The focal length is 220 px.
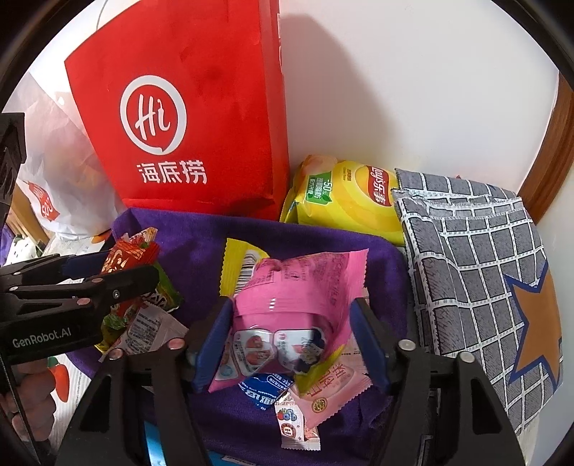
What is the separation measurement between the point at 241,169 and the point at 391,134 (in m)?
0.204

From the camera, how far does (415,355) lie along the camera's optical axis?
0.065 m

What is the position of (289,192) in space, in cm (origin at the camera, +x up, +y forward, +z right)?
(5.8, 24.7, -0.2)

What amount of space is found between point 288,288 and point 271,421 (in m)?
0.121

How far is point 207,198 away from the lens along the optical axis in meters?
0.215

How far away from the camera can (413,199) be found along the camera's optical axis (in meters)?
0.204

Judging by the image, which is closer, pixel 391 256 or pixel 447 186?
pixel 391 256

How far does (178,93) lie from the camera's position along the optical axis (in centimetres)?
12.6

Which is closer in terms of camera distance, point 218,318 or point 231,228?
point 218,318

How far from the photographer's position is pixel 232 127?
0.493 feet

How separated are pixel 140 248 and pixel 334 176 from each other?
21.2cm

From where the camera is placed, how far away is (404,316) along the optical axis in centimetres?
15.5

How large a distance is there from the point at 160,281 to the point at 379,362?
168mm

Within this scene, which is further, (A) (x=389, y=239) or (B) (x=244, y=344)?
(A) (x=389, y=239)

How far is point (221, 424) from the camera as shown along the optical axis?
12.7 centimetres

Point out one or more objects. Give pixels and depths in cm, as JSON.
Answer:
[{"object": "tall red paper bag", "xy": [179, 125], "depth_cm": 15.1}, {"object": "bowed pink packet", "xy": [298, 287], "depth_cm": 10.8}, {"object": "yellow chips bag", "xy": [348, 201], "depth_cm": 22.8}, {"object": "grey checked cloth bag", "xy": [474, 269], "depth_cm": 18.2}, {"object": "purple cloth-lined bin", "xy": [201, 244], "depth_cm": 23.7}]

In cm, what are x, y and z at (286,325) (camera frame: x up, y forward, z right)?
(-3.9, 10.0, -0.2)

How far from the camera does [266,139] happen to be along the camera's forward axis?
157 mm
